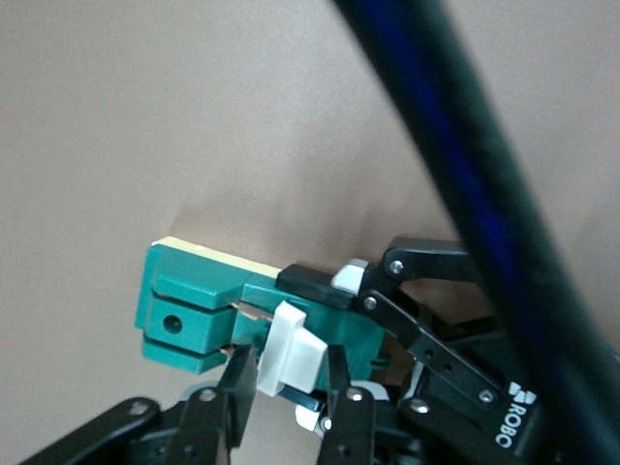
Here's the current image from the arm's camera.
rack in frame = no
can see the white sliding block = yes
